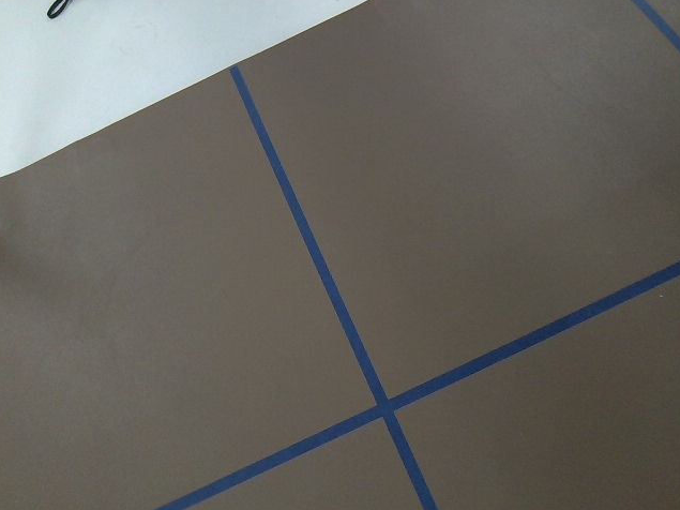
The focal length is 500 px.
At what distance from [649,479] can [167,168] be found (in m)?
0.506

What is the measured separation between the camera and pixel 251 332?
0.449m

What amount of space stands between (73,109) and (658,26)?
0.624 metres

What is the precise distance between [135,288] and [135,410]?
0.114 metres

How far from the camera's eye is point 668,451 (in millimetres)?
371

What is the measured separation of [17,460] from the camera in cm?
44.2

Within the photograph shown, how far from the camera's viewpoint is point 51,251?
50.7 centimetres

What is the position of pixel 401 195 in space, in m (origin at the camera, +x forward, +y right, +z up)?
(0.471, 0.058, 0.056)

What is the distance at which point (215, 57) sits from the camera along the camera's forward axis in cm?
55.8

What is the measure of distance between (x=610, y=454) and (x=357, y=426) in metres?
0.195

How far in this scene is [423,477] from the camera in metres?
0.391

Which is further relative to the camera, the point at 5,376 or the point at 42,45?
the point at 42,45

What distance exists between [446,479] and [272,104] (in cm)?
39.2

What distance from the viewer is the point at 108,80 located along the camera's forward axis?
1.872ft

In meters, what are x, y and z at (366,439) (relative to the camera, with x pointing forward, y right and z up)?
(0.406, 0.022, -0.151)

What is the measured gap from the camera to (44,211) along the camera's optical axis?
0.523 metres

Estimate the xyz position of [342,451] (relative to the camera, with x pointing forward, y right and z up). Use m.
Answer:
(0.406, 0.002, -0.160)

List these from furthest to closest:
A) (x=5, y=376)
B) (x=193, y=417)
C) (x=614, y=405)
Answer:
1. (x=5, y=376)
2. (x=193, y=417)
3. (x=614, y=405)

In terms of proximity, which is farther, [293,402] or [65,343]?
[65,343]

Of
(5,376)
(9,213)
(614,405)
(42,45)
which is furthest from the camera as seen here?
(42,45)

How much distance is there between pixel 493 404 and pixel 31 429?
0.408 metres

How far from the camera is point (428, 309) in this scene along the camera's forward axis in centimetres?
43.3

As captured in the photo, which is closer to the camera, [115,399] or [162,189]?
[115,399]
